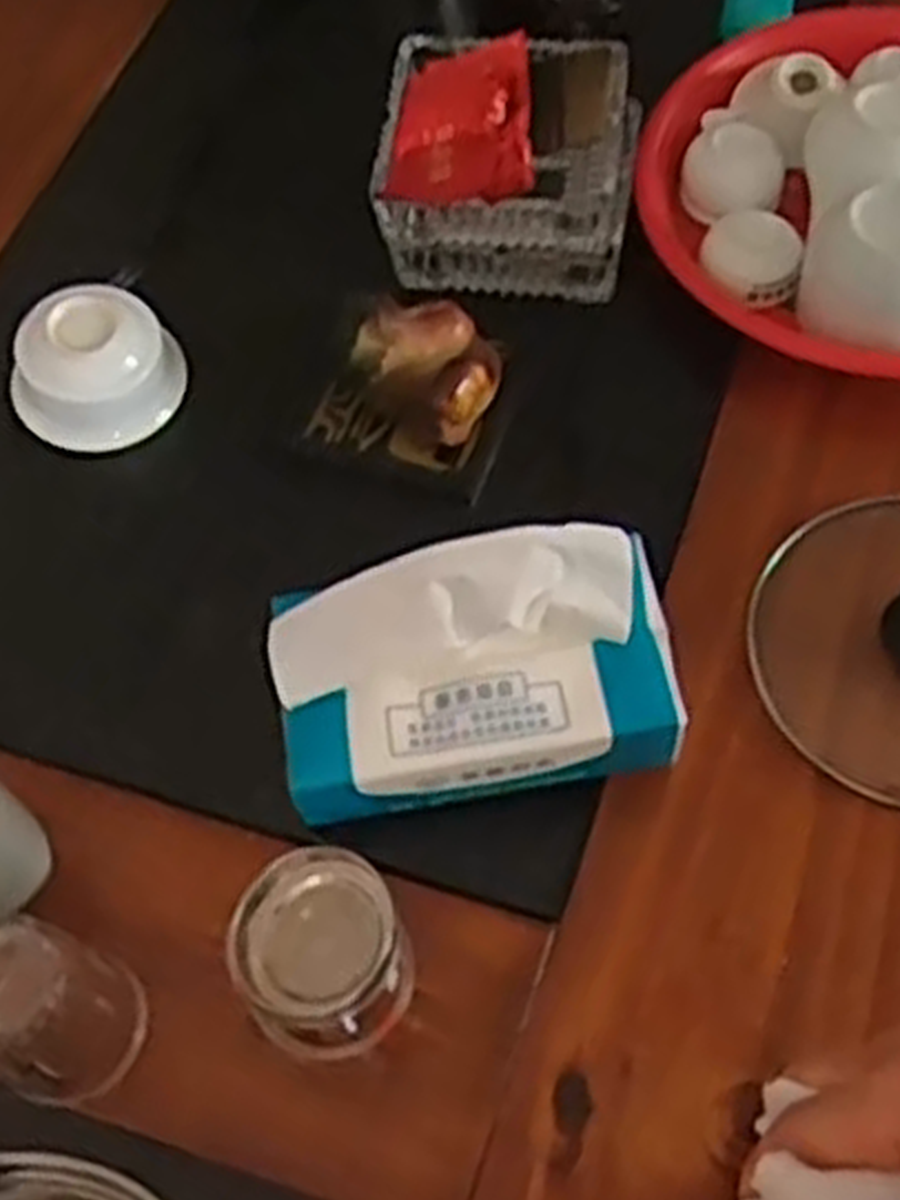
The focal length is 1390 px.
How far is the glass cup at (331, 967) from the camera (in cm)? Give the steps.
Edges: (318, 846), (318, 1061)
True size: about 8.0 cm
Apparent size = 1061 - 846 = 215 px
Depth = focal length * true size / apparent size = 1390 * 8.0 / 215 = 51.7 cm
